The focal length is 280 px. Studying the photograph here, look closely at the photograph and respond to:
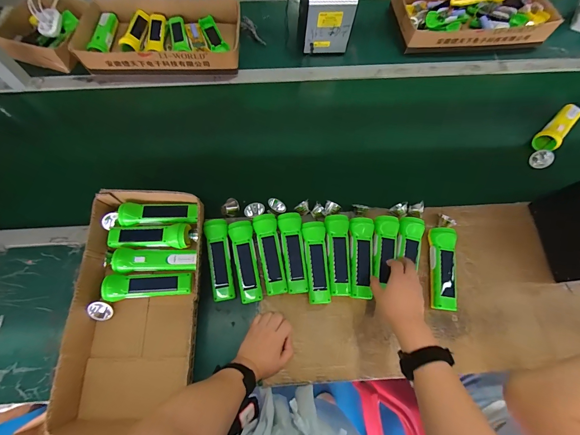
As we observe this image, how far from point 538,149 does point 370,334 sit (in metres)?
0.626

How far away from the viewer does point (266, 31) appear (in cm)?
82.4

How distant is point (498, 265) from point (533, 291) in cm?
7.8

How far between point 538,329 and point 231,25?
1.055 meters

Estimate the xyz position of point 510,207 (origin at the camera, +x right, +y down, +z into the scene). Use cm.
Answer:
(49.6, -2.3, 66.1)

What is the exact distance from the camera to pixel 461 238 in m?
0.640

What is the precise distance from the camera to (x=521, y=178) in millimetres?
701

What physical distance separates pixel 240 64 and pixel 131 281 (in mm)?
624

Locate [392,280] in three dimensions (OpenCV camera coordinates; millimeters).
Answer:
(175, 109, 497)

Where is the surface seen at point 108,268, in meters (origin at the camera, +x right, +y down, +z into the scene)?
(-0.366, 0.102, 0.546)

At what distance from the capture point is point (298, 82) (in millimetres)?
794

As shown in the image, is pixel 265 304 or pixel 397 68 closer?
pixel 265 304

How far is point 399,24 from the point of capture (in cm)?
80.8

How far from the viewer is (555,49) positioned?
880mm

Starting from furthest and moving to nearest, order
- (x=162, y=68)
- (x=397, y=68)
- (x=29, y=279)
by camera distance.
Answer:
(x=397, y=68)
(x=162, y=68)
(x=29, y=279)

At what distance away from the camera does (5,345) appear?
51.8 centimetres

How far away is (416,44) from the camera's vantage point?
80.2 cm

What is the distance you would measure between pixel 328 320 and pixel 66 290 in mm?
535

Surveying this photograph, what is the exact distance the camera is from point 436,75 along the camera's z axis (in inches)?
32.02

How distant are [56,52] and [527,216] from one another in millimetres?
1213

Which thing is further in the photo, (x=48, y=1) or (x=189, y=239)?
(x=48, y=1)

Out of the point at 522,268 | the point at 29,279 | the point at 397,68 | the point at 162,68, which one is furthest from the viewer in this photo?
the point at 397,68

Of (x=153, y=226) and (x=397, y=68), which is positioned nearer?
(x=153, y=226)
